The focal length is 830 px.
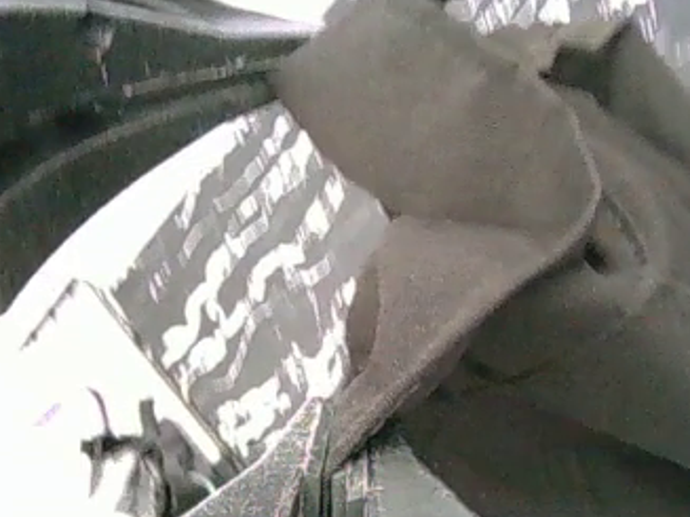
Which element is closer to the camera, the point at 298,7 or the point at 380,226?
the point at 380,226

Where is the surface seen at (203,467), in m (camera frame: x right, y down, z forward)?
(-0.113, 0.167, 0.659)

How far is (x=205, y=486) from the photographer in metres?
0.627

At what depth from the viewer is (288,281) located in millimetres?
686

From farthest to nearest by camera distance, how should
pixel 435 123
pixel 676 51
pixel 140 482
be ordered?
pixel 676 51, pixel 140 482, pixel 435 123

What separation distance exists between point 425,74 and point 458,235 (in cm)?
4.4

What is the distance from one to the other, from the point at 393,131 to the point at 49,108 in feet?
0.235

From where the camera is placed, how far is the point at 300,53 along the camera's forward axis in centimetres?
20.1

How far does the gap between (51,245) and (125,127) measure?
1.19 inches

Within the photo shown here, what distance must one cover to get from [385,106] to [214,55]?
1.60 inches

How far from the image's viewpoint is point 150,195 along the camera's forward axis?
2.724ft

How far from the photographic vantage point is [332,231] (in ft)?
2.240

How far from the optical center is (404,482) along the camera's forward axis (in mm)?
95

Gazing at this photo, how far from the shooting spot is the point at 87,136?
17.4 cm

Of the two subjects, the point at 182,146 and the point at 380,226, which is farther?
the point at 380,226

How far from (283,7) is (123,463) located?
1.535ft

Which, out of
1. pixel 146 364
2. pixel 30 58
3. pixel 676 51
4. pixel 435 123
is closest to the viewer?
pixel 30 58

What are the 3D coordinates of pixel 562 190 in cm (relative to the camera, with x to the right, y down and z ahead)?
(4.1, -1.3, 15.7)

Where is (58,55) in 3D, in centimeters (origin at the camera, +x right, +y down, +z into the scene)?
(-5.4, -3.8, 16.1)

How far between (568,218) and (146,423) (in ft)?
1.598

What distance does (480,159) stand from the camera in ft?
0.537

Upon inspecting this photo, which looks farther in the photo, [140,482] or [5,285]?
[140,482]

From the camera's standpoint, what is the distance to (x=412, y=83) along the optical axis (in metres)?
0.186
